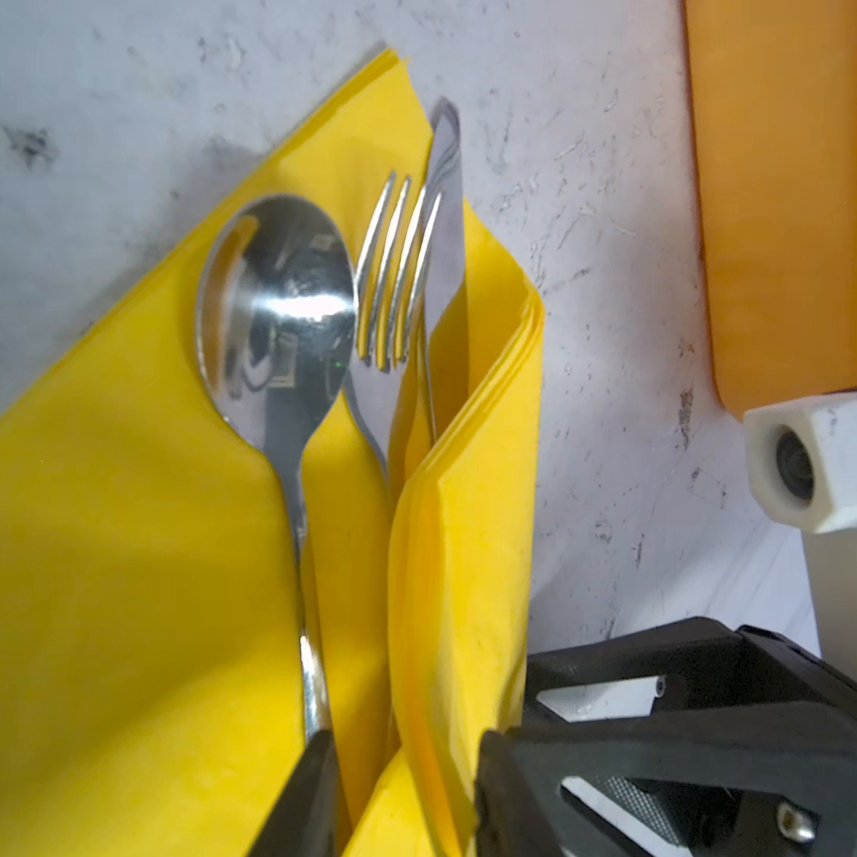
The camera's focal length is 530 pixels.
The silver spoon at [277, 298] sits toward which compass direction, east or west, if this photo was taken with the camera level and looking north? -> West
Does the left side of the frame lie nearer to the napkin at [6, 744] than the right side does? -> Yes
